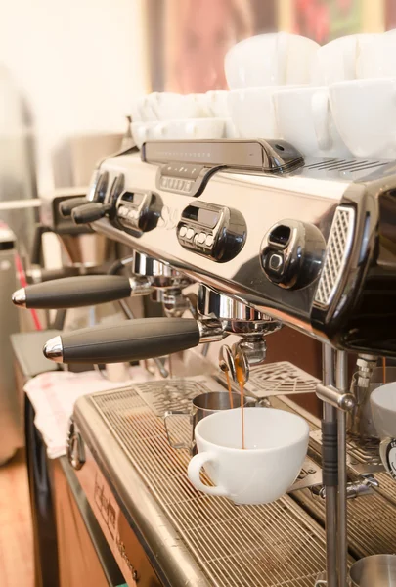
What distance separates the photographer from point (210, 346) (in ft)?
4.37

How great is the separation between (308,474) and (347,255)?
1.09 ft

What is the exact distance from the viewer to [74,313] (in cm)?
166

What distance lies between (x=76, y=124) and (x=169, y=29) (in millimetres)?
802

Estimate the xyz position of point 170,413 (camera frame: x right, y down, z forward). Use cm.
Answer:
(-4, 15, 89)

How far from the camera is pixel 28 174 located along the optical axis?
2.61 m

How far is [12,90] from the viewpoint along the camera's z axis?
8.34ft

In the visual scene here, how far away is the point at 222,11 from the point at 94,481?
0.96 meters

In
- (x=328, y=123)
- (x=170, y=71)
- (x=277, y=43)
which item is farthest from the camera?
(x=170, y=71)

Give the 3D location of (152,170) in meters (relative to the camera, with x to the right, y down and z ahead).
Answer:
(-0.06, -0.16, 0.92)

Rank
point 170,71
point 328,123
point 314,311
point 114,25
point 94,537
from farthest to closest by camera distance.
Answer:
1. point 114,25
2. point 170,71
3. point 94,537
4. point 328,123
5. point 314,311

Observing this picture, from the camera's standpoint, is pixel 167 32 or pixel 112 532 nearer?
pixel 112 532

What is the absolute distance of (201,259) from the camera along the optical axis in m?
0.65

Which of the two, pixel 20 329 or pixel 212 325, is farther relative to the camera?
pixel 20 329

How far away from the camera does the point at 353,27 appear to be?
3.03 feet

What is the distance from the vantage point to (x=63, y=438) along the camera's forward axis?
1.19 meters

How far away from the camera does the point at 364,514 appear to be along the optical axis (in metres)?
0.70

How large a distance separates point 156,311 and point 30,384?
0.39 metres

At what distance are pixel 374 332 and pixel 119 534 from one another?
49cm

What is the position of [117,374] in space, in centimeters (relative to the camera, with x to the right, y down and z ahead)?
(-18, 18, 151)

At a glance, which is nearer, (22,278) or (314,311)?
(314,311)

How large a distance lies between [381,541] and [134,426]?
1.38 ft

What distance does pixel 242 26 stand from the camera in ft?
4.26
